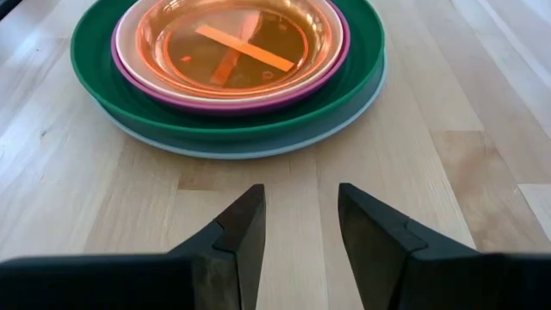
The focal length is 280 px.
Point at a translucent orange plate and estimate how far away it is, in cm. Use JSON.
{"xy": [222, 52], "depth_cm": 23.2}
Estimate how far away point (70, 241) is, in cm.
16.3
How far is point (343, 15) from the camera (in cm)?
25.6
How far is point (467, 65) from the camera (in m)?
0.27
